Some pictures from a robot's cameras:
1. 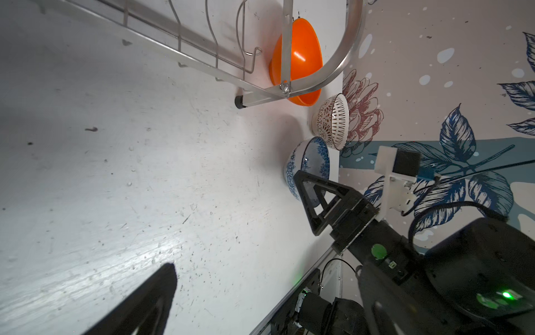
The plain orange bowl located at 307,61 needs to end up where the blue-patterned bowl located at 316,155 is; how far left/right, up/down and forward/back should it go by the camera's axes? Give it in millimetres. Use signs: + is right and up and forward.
[24, -149, 32]
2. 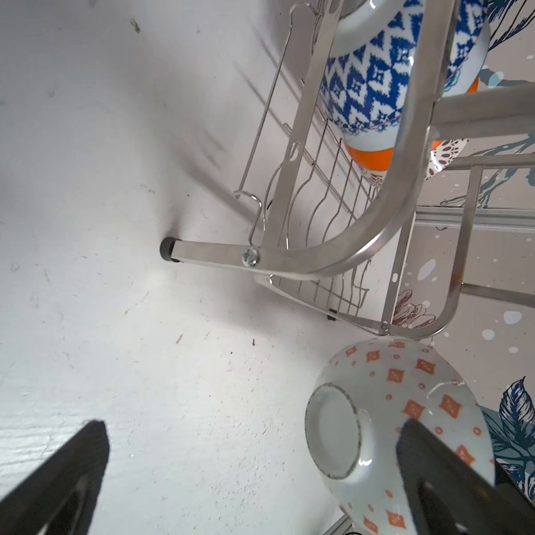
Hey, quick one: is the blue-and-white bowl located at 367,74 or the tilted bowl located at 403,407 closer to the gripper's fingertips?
tilted bowl
